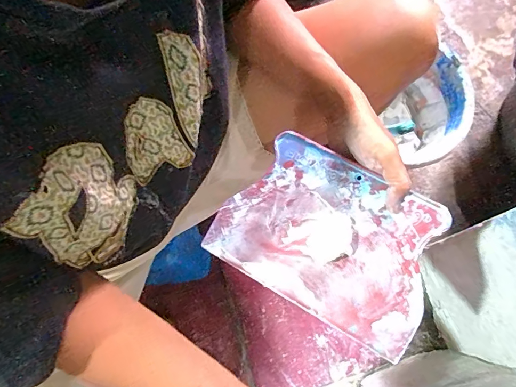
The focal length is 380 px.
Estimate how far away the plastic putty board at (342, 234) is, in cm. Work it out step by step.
Edges: (223, 206), (420, 324)
Actual size ≈ 21.4 cm
Size in the image = √((420 - 223)² + (324 - 206)²) = 230 px
Distance from the camera = focal length · actual size / size in the image = 380 · 21.4 / 230 = 35.4 cm
